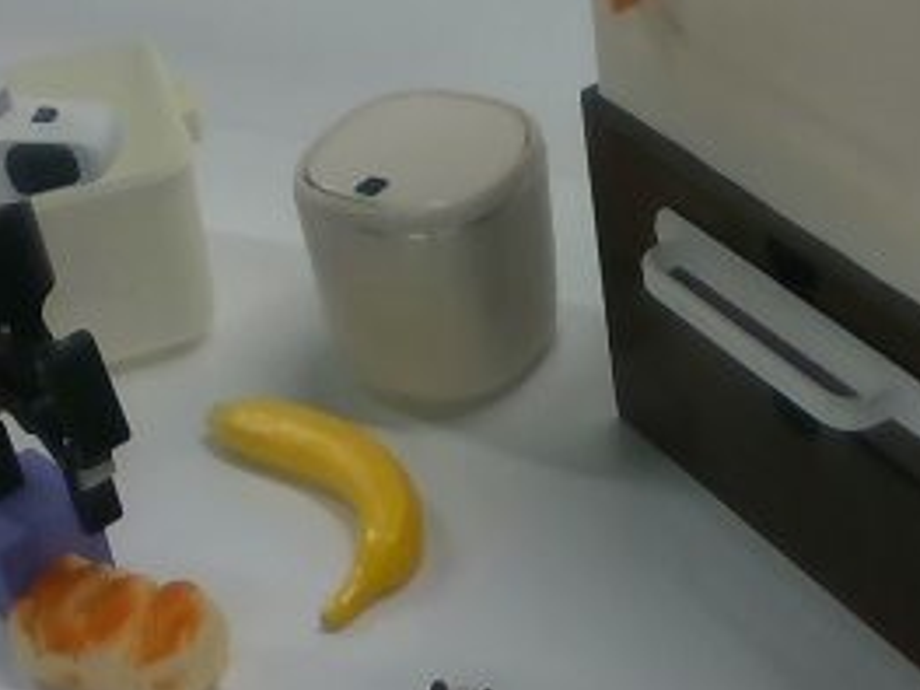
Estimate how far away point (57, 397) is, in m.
0.990
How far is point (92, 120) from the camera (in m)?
0.991
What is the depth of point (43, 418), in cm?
101.7
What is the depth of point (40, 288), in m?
1.016
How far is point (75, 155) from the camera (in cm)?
97.2
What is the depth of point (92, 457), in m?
0.998
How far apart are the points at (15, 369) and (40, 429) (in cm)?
3.1
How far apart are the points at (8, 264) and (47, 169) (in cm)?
5.5
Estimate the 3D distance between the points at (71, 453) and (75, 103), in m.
0.167
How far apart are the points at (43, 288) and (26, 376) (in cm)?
4.3
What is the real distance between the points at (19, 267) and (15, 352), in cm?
4.0
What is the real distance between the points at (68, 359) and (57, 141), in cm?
10.2
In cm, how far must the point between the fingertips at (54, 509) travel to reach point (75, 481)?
5.9
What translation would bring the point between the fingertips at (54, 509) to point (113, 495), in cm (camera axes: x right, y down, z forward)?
3.8, -1.2, -4.5
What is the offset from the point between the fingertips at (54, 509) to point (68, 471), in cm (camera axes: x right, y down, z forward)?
1.8, -2.5, -5.9
